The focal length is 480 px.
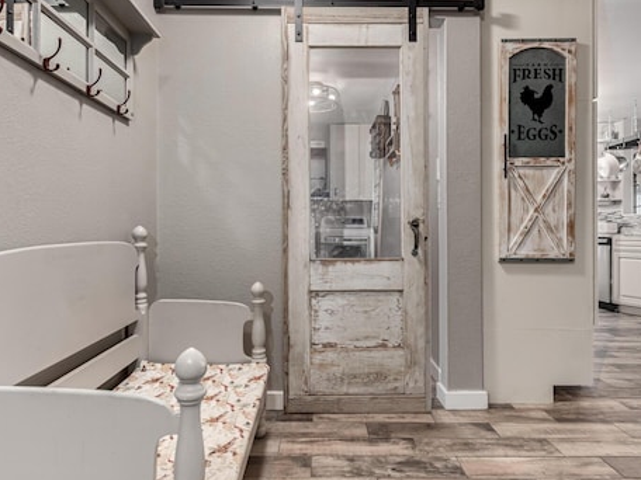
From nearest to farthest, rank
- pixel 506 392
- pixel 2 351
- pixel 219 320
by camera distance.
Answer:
pixel 2 351
pixel 219 320
pixel 506 392

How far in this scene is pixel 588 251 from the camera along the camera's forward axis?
2.70 meters

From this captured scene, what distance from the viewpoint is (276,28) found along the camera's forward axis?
2.57 metres

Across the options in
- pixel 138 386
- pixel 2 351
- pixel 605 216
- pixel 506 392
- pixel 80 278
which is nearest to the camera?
pixel 2 351

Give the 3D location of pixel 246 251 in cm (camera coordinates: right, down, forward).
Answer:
(-40, 6, 263)

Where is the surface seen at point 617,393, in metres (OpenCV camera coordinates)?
(1.80, 0.93, 2.94)

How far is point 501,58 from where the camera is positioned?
2636 mm

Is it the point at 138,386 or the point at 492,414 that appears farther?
the point at 492,414

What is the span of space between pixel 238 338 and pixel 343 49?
5.33 ft

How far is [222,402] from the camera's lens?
1.79 metres

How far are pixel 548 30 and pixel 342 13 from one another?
116cm

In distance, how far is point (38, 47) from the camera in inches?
57.2

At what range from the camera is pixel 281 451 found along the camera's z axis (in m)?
2.20

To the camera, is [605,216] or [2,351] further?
[605,216]

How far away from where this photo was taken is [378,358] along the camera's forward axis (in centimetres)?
265

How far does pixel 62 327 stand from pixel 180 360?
2.47 feet

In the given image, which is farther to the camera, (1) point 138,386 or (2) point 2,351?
(1) point 138,386

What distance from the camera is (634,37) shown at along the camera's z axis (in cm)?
388

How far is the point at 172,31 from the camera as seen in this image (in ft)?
8.38

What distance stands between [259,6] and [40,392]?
220cm

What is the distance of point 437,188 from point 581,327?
1116mm

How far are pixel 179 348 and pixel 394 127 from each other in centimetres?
159

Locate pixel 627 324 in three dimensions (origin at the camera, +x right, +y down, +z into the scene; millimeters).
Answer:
(3225, 888, 5075)
